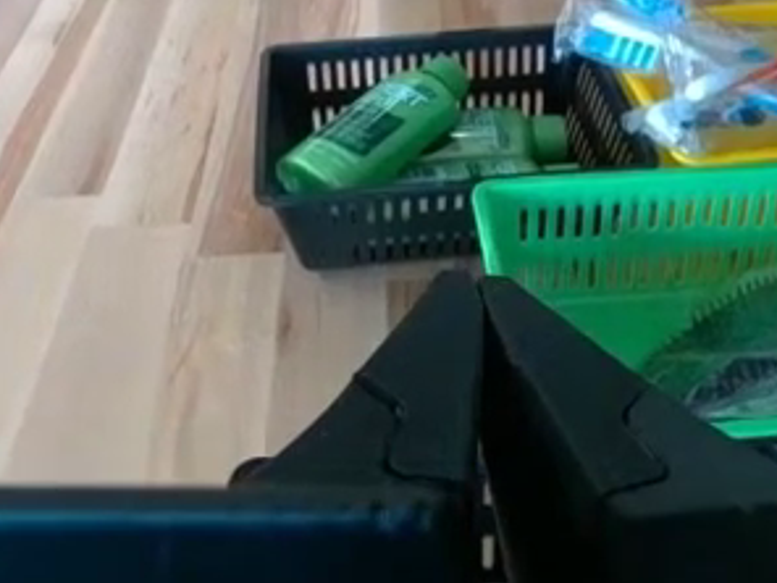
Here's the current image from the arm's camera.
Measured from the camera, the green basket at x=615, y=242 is 33 centimeters away.
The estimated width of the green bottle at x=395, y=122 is 3 centimeters.
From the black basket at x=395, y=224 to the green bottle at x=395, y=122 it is 4 centimeters.
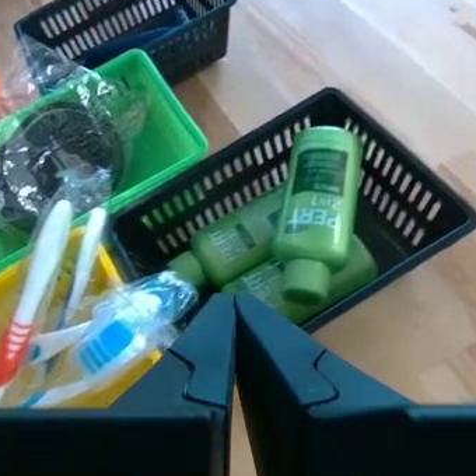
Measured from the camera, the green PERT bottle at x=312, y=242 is 22 centimeters away.
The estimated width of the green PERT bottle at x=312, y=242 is 3 centimeters.
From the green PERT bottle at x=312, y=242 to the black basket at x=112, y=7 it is 29 centimeters.
